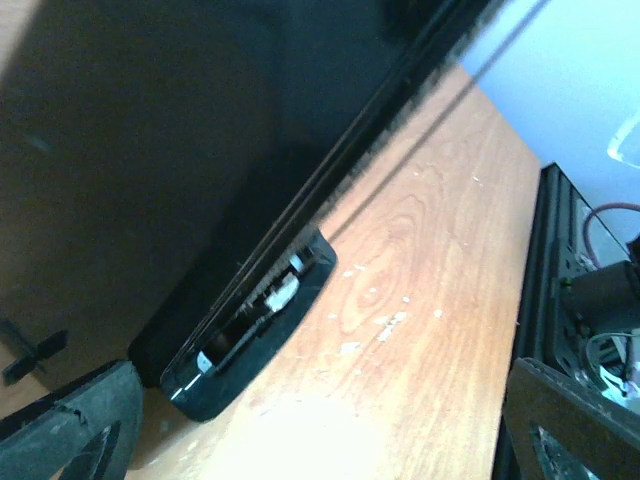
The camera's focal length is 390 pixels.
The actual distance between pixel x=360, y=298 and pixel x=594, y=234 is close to 19.4 inches.
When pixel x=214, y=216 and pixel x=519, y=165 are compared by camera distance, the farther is pixel x=519, y=165.
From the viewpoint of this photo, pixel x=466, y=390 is 10.4 inches away.
